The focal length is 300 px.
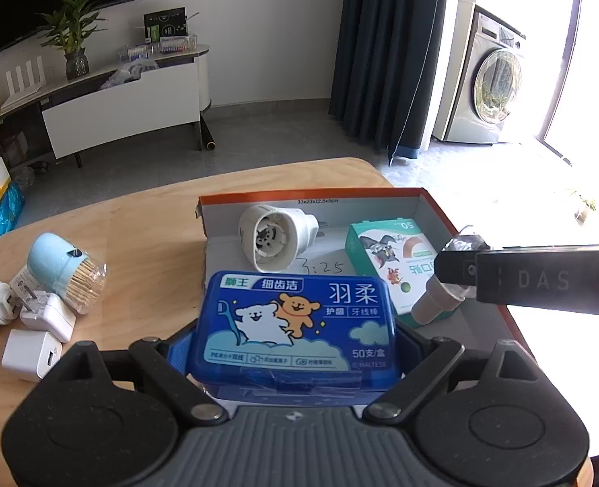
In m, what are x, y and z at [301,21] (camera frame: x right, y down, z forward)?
(0.013, -1.128, 1.223)

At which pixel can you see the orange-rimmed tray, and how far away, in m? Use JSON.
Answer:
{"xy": [310, 195], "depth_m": 0.270}

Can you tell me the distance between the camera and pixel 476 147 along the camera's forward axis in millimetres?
1550

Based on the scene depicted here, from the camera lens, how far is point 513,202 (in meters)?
1.173

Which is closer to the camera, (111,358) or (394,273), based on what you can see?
(111,358)

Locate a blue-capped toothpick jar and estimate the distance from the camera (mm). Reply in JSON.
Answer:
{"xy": [66, 273], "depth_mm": 181}

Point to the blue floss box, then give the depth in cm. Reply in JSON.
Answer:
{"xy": [298, 321], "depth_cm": 12.1}

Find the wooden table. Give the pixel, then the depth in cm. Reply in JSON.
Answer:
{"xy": [145, 221], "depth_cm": 30.1}

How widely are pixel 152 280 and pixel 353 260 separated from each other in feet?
0.595

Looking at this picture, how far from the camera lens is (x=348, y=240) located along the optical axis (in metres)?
0.272

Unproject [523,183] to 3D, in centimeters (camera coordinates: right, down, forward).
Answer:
(128.7, -35.6, 134.4)

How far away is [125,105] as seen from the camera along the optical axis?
2.739 feet

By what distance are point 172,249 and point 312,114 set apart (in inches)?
58.67

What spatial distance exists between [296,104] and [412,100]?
0.771 m

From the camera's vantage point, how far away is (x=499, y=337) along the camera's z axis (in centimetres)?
19.1

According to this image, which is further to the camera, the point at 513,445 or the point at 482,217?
the point at 482,217

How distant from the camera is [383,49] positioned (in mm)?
1010

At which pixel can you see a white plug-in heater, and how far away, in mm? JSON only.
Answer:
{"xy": [274, 241], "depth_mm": 245}

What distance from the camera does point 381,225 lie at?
0.867 feet

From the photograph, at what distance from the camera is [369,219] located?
0.292 metres

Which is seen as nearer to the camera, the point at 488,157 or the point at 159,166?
the point at 159,166

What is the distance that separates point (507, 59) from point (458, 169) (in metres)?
0.841

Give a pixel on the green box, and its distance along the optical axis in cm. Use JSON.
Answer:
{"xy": [394, 269], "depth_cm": 22.7}
